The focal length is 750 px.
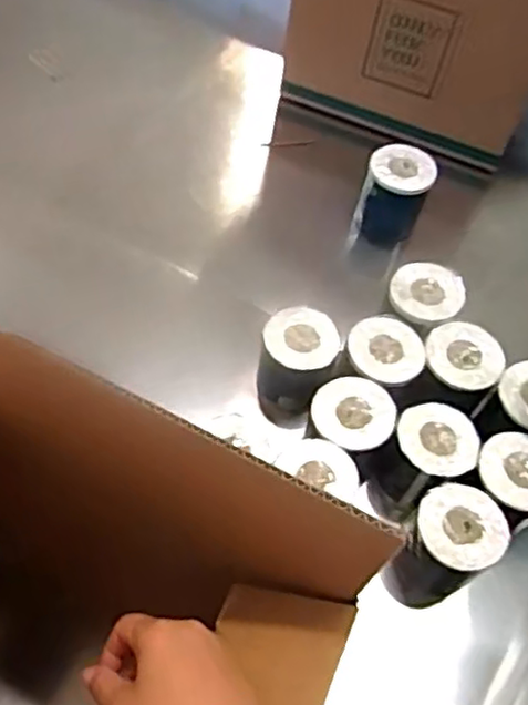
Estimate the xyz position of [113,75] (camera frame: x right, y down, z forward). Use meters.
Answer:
(-0.266, -0.484, 1.315)

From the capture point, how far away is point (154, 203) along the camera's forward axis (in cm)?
114.1

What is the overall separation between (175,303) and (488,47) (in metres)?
0.57

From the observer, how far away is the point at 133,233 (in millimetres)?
1155

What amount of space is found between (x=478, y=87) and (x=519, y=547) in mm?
661

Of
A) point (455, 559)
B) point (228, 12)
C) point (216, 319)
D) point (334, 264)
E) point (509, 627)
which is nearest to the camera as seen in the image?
point (455, 559)

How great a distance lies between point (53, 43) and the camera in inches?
53.91

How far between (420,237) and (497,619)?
603mm

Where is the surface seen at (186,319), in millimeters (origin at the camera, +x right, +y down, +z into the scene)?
(-119, -49, 1127)

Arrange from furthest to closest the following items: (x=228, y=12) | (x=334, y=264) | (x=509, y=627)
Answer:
(x=228, y=12)
(x=334, y=264)
(x=509, y=627)

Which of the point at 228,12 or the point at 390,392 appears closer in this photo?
the point at 390,392

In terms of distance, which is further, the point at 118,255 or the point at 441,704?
the point at 118,255

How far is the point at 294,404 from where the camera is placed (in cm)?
95.9

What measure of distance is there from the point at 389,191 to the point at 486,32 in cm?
24.6

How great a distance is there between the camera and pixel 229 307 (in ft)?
3.61

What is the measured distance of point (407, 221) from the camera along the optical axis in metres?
1.15

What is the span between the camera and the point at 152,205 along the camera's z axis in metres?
1.14

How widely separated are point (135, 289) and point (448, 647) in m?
0.67

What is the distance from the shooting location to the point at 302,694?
0.43 m

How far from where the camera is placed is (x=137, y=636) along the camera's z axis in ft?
1.41

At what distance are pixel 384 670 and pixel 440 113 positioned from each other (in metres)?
0.82

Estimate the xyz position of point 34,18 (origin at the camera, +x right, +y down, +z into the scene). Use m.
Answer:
(-0.441, -0.639, 1.425)

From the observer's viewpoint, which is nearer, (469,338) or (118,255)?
(469,338)
